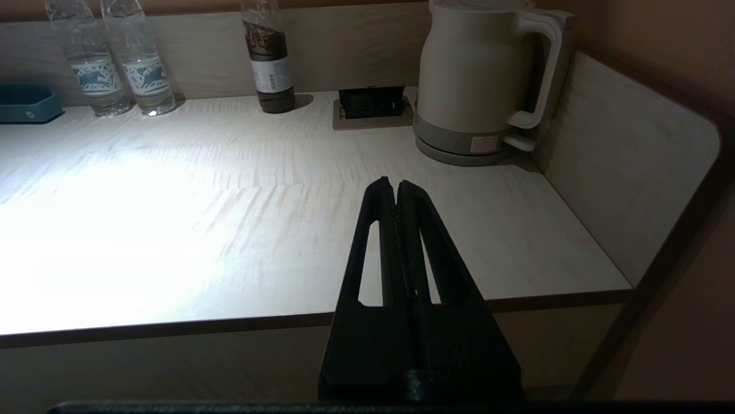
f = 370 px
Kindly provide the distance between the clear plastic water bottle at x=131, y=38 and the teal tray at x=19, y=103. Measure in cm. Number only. 27.5
